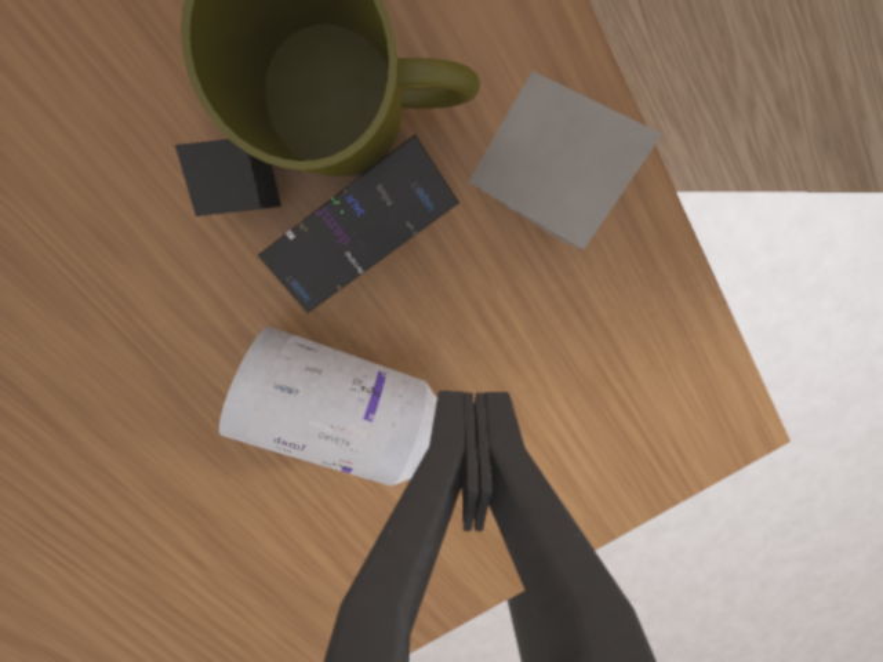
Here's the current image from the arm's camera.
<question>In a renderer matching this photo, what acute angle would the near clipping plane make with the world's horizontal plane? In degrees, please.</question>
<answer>19</answer>
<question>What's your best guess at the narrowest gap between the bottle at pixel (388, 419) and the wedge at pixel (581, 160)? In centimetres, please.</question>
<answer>11.7</answer>
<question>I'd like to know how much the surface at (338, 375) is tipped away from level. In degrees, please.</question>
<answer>62</answer>
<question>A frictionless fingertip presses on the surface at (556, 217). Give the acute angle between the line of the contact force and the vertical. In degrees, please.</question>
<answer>27</answer>
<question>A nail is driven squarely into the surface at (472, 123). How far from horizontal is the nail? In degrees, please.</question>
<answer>90</answer>
